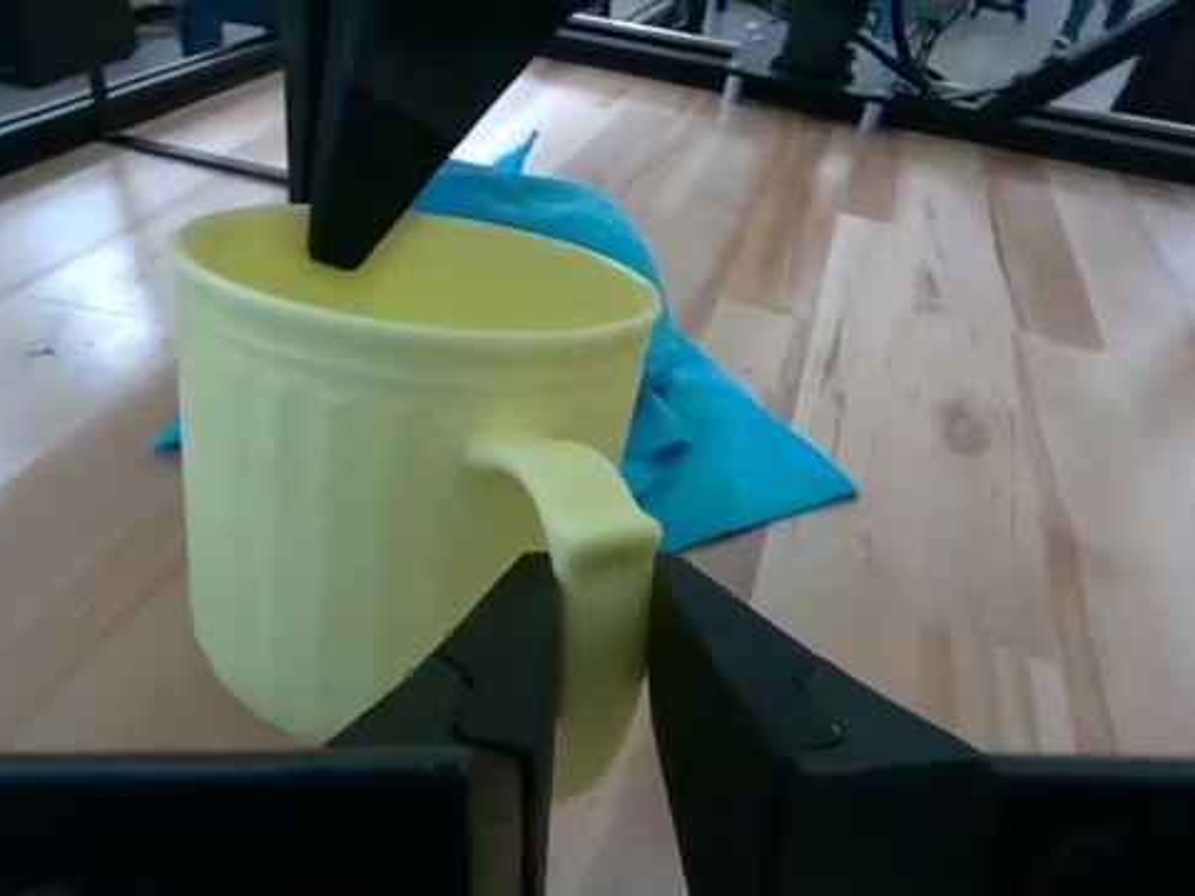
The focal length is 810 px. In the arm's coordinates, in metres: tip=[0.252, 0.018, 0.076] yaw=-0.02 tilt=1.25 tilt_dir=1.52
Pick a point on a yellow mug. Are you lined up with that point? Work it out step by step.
Yellow mug: pixel (409, 389)
Spot straight below the gripper: (612, 595)
Error right in the picture ≈ -0.028 m
Error up in the picture ≈ 0.008 m
Picture right, in the arm's axes = (cos(yaw), sin(yaw)) = (cos(-0.02), sin(-0.02)) = (1.000, -0.020)
Picture up, in the arm's axes = (-sin(yaw), cos(yaw)) = (0.020, 1.000)
Move = error right · picture right + error up · picture up = -0.028 · (1.000, -0.020) + 0.008 · (0.020, 1.000) = (-0.028, 0.009) m
New position = tip + move = (0.252, 0.018) + (-0.028, 0.009) = (0.224, 0.027) m
Distance to move = √((-0.028)² + 0.009²) = 0.029 m
Lined up (within 0.02 m)? 0.029 ≥ 0.02, so no
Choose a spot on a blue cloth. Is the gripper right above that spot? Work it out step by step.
Blue cloth: pixel (723, 474)
Spot straight below the gripper: (612, 595)
Error right in the picture ≈ 0.060 m
Error up in the picture ≈ 0.135 m
Picture right, in the arm's axes = (cos(yaw), sin(yaw)) = (cos(-0.02), sin(-0.02)) = (1.000, -0.020)
Picture up, in the arm's axes = (-sin(yaw), cos(yaw)) = (0.020, 1.000)
Move = error right · picture right + error up · picture up = 0.060 · (1.000, -0.020) + 0.135 · (0.020, 1.000) = (0.063, 0.134) m
New position = tip + move = (0.252, 0.018) + (0.063, 0.134) = (0.315, 0.152) m
Distance to move = √(0.063² + 0.134²) = 0.148 m
Lined up (within 0.02 m)? 0.148 ≥ 0.02, so no
